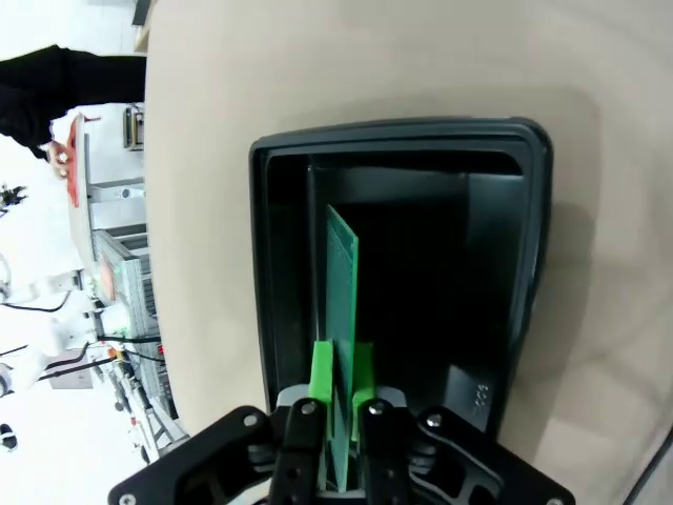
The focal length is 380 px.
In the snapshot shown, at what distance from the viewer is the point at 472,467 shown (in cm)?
8.2

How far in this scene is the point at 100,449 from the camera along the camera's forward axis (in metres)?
2.24

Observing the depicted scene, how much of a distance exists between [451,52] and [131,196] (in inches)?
51.49

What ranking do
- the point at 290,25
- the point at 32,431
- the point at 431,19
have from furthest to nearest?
the point at 32,431 → the point at 290,25 → the point at 431,19

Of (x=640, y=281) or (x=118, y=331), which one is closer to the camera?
(x=640, y=281)

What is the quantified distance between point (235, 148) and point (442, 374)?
7.72 inches

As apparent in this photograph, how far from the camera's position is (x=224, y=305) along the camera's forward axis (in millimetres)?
297

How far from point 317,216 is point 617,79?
0.490ft

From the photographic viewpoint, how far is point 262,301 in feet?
0.63

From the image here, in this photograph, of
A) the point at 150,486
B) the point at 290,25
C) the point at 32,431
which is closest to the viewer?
the point at 150,486

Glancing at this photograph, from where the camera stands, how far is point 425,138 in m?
0.11

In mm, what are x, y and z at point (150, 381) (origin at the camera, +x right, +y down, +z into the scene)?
(-777, 499, 1396)

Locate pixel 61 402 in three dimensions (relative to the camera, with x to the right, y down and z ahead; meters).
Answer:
(-1.978, 1.009, 2.064)

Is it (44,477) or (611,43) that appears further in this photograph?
(44,477)

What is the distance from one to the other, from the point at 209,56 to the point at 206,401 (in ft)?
1.14

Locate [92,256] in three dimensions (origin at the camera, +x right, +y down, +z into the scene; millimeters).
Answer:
(-858, -22, 1132)

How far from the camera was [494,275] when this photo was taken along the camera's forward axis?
12.6cm

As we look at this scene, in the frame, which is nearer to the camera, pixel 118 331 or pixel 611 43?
pixel 611 43

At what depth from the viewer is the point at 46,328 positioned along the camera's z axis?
1.11 meters

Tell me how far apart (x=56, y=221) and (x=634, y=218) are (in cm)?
303.2

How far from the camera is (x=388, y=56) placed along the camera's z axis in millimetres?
145

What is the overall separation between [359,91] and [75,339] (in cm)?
148.6

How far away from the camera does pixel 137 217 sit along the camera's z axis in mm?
2504
